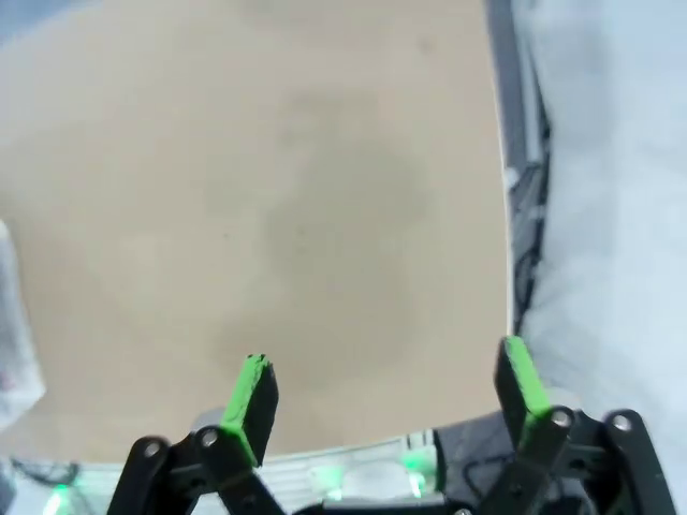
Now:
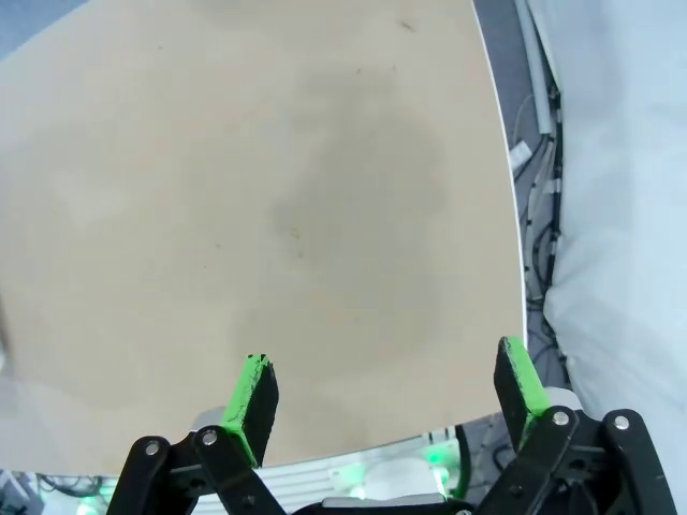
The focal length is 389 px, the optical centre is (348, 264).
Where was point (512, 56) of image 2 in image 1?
[507, 83]
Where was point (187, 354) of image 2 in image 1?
[182, 342]
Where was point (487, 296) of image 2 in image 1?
[474, 304]
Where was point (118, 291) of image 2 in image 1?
[119, 274]
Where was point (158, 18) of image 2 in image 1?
[185, 15]
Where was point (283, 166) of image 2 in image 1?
[293, 167]
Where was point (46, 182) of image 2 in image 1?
[57, 162]
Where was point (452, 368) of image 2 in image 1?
[437, 371]
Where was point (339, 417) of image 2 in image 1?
[326, 414]
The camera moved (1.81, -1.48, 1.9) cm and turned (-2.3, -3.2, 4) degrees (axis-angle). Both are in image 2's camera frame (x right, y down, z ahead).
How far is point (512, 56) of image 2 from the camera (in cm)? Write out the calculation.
Match in image 1: (507, 83)
Lens distortion: too large to triangulate
Depth ≈ 105.5 cm
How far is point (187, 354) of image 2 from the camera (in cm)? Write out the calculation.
Match in image 1: (182, 342)
Lens distortion: too large to triangulate
Depth ≈ 35.8 cm
